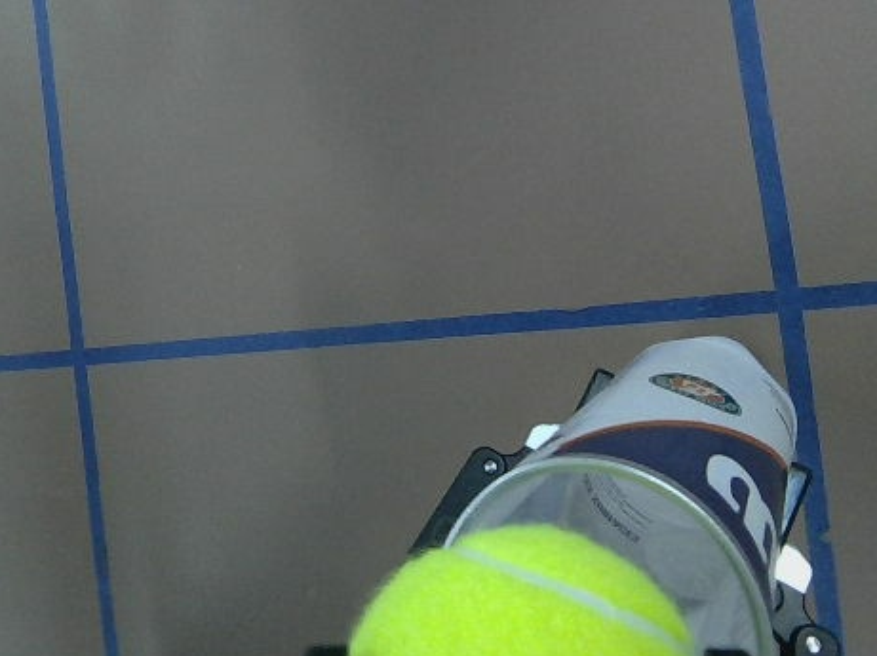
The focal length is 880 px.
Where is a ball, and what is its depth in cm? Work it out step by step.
Pixel: (520, 596)
Edges: (377, 596), (666, 596)
Size in the image = 666 − 377 = 289 px
True size ≈ 5.0 cm
Depth = focal length × true size ÷ size in the image = 880 × 5.0 ÷ 289 = 15.2 cm
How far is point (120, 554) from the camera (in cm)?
52.2
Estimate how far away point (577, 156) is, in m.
0.417
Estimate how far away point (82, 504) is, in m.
0.531
